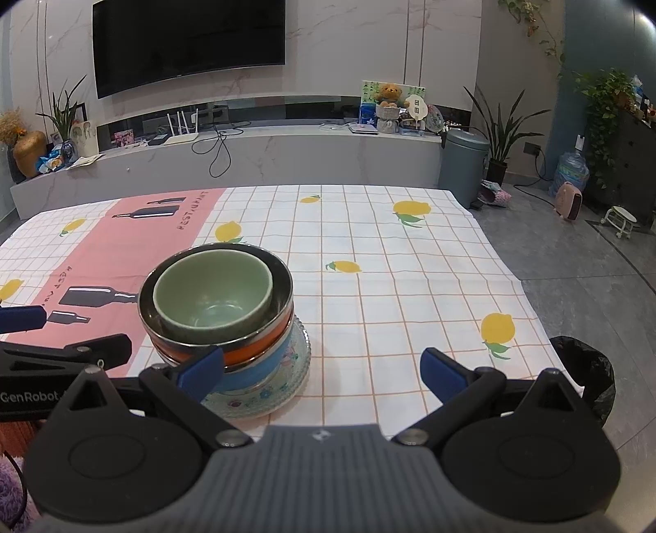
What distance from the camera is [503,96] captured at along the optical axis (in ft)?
4.91

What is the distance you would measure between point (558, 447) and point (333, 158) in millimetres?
1642

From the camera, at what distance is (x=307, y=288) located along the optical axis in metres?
0.40

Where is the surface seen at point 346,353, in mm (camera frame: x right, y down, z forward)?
(25, 81, 319)

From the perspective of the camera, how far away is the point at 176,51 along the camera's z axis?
119.9 centimetres

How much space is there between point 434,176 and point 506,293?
55.33 inches

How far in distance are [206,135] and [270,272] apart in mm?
1592

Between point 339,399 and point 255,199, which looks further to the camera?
point 255,199

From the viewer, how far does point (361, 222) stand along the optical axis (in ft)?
1.75

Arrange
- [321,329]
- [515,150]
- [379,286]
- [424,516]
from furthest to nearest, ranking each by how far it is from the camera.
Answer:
[515,150]
[379,286]
[321,329]
[424,516]

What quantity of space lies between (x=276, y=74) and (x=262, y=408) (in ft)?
5.71

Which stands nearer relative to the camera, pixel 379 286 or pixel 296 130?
pixel 379 286

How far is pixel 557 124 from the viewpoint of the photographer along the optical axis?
5.111 ft

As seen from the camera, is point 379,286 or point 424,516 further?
point 379,286

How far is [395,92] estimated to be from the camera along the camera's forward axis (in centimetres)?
147.4

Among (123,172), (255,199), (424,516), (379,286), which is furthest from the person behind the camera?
(123,172)

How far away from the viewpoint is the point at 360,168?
1.59 metres

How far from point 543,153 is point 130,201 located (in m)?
2.53

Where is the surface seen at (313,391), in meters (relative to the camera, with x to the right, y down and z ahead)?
(-0.010, 0.110, 0.282)

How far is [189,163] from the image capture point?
4.851 ft

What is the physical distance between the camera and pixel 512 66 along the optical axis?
1355 millimetres

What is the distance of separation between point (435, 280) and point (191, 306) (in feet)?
1.05

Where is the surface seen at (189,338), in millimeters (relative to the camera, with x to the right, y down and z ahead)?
(-89, 41, 189)
